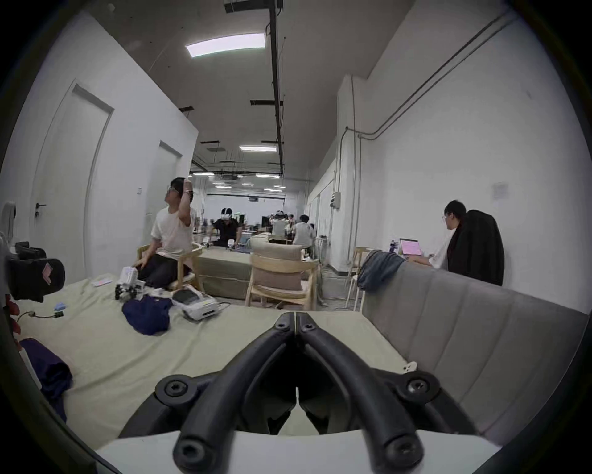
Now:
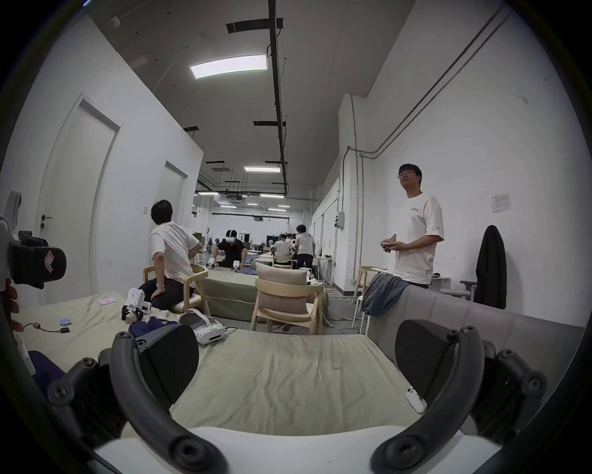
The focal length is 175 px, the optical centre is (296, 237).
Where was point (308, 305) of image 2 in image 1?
[303, 283]
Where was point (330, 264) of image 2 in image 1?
[325, 244]
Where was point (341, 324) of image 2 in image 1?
[334, 303]
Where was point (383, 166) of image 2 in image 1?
[381, 148]
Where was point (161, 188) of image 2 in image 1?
[156, 168]
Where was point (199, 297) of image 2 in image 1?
[193, 275]
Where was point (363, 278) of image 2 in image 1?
[357, 258]
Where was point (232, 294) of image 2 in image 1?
[227, 272]
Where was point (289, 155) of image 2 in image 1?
[286, 135]
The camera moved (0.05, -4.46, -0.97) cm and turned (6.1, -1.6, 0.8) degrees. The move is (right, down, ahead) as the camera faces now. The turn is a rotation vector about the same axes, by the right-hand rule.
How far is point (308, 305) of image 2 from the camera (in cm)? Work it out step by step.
In image 1: (303, 283)
Lens distortion: small
With the camera's turn undone = (303, 283) rotated by (-6.1, 1.6, -0.8) degrees = (309, 304)
Parallax in x = 309 - 308 = 1 px, too small to triangulate
Depth by eye ≈ 144.1 cm
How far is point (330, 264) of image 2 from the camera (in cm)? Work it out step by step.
In image 1: (325, 244)
Lens distortion: small
With the camera's turn undone = (325, 244) rotated by (-6.1, 1.6, -0.8) degrees = (331, 262)
Parallax in y = 262 - 264 = -2 px, too small to triangulate
Depth by eye ≈ 479.1 cm
